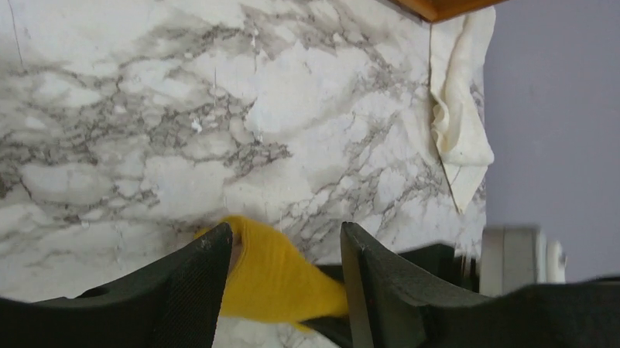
**Question:** depth from camera for the yellow towel at [279, 291]
Answer in m.
**Answer:** About 0.207 m.

**Question:** How much left-right adjustment before the fingers are lined up with the yellow towel at [279, 291] (m)?
**Answer:** Left 0.007 m.

